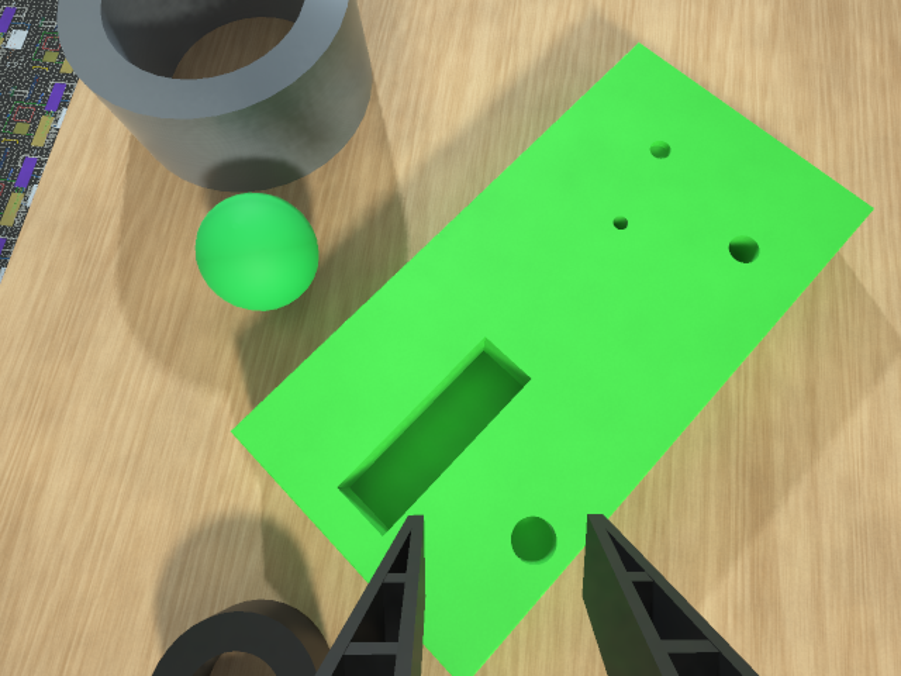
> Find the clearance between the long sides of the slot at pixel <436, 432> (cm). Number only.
2
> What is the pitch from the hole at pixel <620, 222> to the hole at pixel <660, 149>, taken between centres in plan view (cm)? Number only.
3
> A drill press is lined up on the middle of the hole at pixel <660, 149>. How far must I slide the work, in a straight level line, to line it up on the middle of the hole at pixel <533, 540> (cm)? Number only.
15
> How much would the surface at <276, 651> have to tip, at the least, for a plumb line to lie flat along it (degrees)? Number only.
90
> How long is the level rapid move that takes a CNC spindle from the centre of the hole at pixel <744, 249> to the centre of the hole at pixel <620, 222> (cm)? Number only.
4
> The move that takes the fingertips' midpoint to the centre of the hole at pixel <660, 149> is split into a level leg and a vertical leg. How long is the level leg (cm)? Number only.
15
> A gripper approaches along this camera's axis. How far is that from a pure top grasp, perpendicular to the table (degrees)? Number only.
15
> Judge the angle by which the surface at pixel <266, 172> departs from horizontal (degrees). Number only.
90
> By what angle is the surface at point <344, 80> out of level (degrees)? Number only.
90
